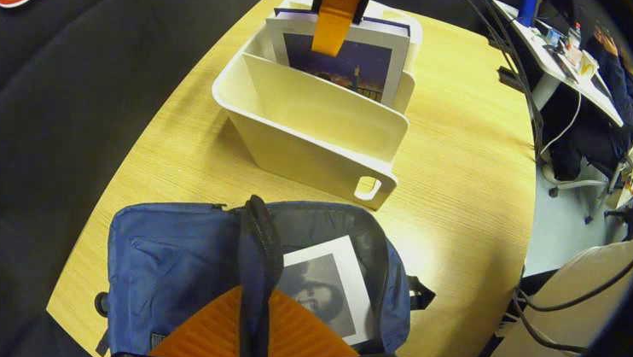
the pale wooden tabletop near (x=452, y=242) depth from viewpoint: 39.2 cm
pixel (x=199, y=43) depth from viewpoint: 46.5 cm
pixel (x=359, y=190) depth from viewpoint: 37.6 cm
pixel (x=302, y=48) depth from viewpoint: 27.2 cm
pixel (x=127, y=266) depth from viewpoint: 29.7 cm
pixel (x=441, y=11) depth from viewpoint: 60.3 cm
dist the pale wooden tabletop near (x=452, y=242) to pixel (x=302, y=48): 37.9 cm
pixel (x=31, y=278) range from camera: 24.3 cm
